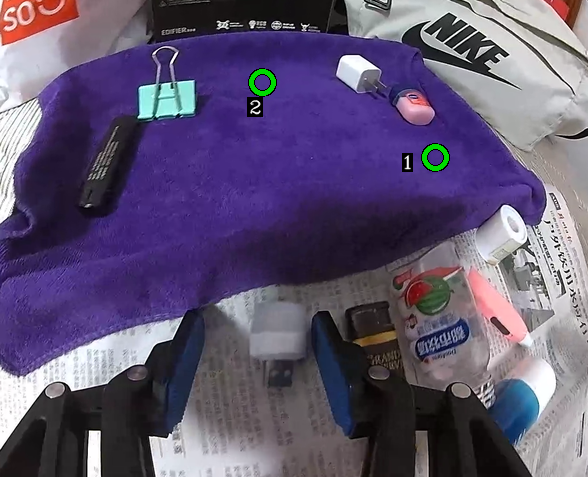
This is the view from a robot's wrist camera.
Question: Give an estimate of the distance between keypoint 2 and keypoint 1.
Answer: 15.3 cm

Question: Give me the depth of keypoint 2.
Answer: 21.4 cm

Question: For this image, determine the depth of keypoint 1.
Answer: 20.1 cm

